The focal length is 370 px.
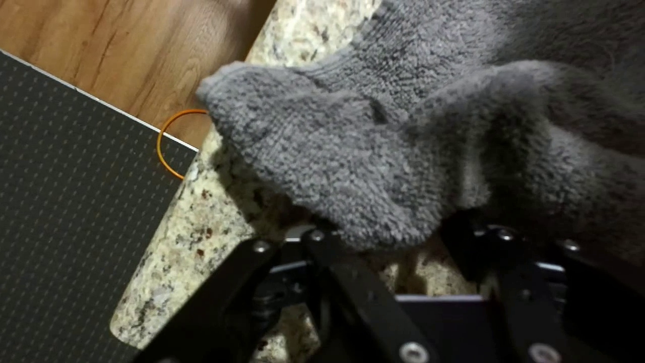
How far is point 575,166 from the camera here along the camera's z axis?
11.8 centimetres

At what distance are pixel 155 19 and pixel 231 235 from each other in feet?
3.16

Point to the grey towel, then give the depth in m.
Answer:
(328,141), 0.136 m

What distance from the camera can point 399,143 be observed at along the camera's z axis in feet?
0.45

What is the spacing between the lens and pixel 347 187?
0.437 ft

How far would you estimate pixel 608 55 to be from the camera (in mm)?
179

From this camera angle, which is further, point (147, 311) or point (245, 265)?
point (147, 311)

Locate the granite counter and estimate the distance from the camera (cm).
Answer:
(169, 272), 19.5 cm

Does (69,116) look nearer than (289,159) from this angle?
No

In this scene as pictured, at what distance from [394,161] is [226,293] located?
0.244 ft

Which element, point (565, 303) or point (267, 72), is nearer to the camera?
point (565, 303)

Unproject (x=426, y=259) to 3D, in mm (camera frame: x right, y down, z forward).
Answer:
(57, 44, 210)

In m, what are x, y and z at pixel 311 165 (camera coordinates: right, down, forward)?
(-0.005, -0.006, 0.134)

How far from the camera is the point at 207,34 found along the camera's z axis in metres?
0.98

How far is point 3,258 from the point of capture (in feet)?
3.21

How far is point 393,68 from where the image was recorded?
0.19 meters

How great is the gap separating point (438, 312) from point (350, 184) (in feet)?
0.18

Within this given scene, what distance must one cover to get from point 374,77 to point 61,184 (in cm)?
107.2

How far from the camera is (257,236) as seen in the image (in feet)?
0.66
